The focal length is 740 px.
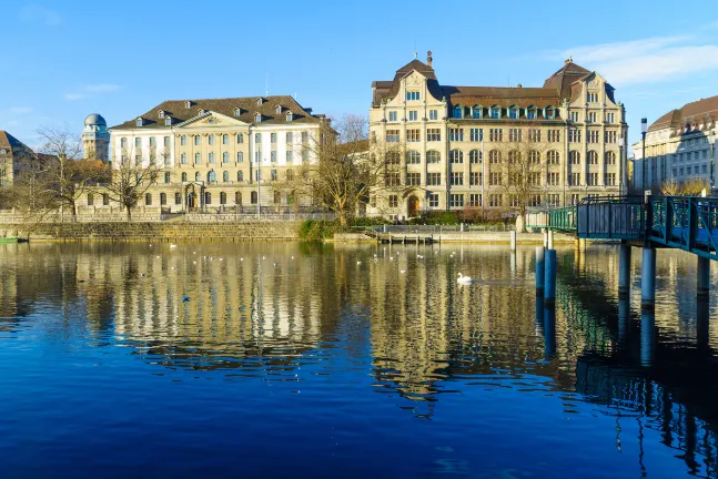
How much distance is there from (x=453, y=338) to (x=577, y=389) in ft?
22.8

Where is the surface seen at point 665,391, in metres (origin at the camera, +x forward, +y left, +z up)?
(18.58, -7.72, -3.84)

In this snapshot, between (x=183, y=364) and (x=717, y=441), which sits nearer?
(x=717, y=441)

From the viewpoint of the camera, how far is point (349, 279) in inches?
1751

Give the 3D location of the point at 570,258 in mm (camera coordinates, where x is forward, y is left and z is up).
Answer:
(62375, -17929, -1643)

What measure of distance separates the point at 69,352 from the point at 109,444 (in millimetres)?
9446

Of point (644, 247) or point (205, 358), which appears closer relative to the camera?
point (205, 358)

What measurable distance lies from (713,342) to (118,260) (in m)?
49.4

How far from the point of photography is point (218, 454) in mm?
13898

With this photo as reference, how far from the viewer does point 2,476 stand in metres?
12.8

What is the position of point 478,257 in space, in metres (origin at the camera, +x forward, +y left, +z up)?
(62.38, -10.14, -1.55)

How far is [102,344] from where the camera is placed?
2420cm

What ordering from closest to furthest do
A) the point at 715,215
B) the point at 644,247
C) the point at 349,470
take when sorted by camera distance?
the point at 349,470
the point at 715,215
the point at 644,247

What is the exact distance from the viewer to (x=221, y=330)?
2667cm

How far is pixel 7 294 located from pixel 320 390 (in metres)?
25.9

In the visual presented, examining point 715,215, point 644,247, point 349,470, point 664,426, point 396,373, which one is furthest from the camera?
point 644,247

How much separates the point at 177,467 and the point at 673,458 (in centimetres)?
918

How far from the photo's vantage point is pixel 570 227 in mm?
40469

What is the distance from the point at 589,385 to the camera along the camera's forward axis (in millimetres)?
19078

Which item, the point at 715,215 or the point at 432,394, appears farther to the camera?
the point at 715,215

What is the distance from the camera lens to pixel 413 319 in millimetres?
29375

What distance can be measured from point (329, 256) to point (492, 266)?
1690 centimetres

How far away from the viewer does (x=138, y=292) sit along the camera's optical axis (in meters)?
38.4
